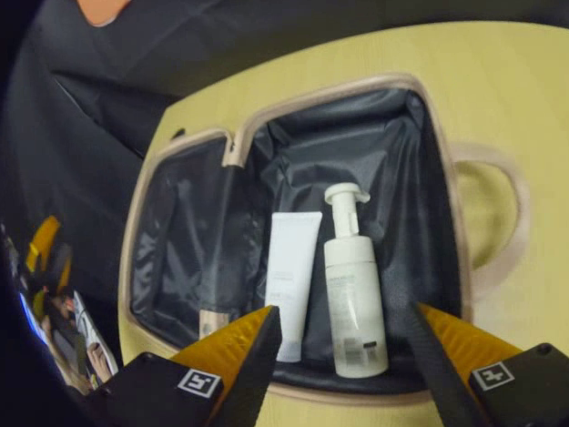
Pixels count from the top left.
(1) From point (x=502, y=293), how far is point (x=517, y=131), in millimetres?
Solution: about 234 mm
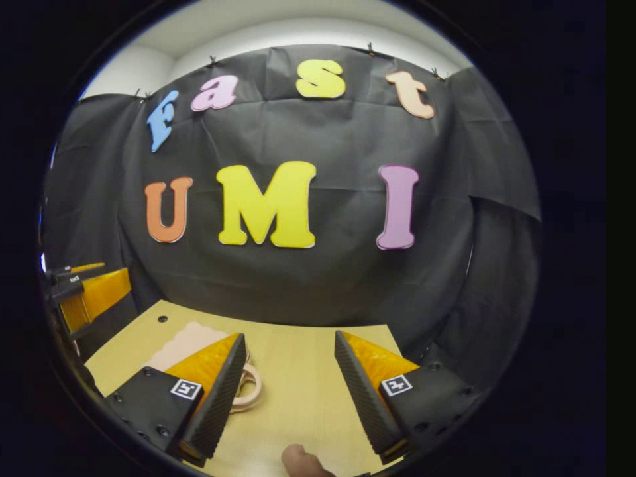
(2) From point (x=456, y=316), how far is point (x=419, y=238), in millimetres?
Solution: about 524 mm
